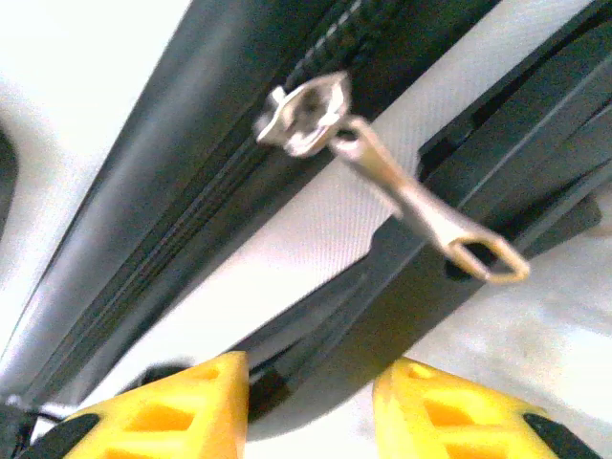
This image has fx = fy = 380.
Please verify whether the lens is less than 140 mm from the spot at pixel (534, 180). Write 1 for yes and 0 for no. 1
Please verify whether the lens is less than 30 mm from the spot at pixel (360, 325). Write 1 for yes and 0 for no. 0
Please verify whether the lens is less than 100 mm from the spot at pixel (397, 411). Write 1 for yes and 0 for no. 1
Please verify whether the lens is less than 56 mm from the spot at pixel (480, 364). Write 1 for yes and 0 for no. 0
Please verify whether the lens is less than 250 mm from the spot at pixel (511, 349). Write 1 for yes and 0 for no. 1
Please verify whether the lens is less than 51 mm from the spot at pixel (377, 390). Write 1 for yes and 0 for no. 0
